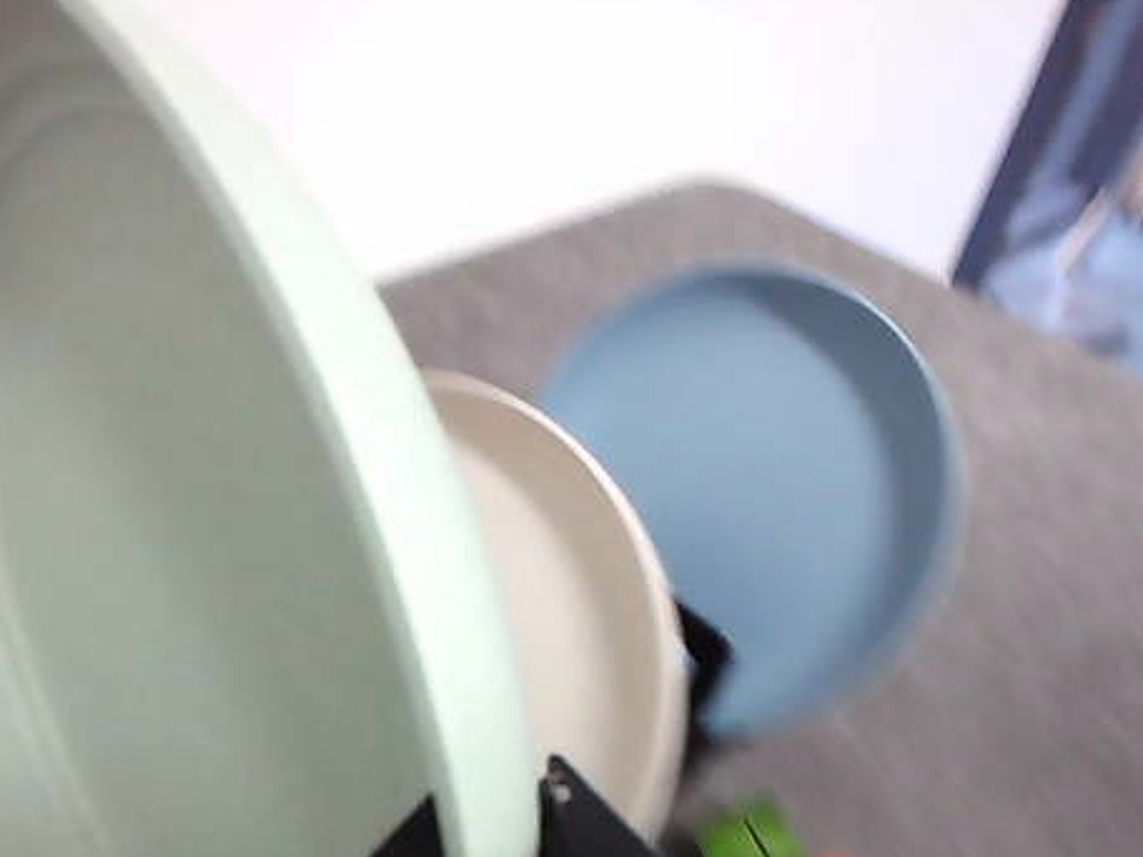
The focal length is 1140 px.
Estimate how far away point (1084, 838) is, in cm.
50.3
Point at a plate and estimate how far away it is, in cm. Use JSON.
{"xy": [763, 414], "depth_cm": 48.5}
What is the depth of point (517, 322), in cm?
76.0
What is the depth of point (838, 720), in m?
0.538
